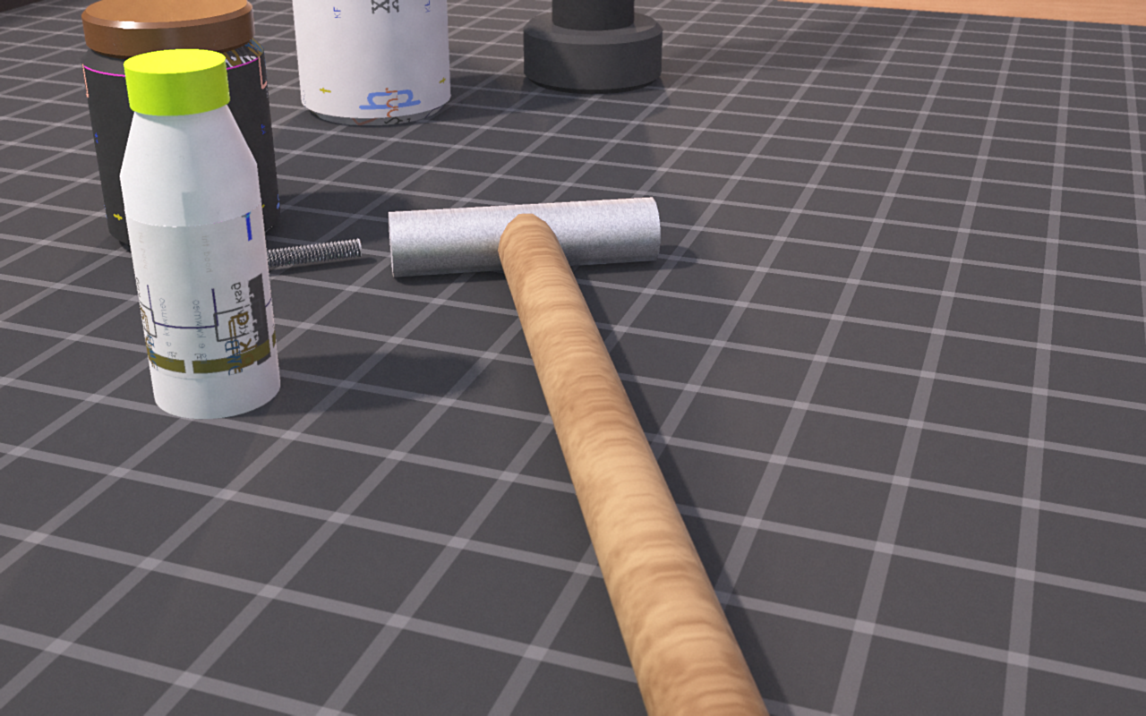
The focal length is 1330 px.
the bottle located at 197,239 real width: 4.1 centimeters
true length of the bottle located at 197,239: 11.8 centimeters
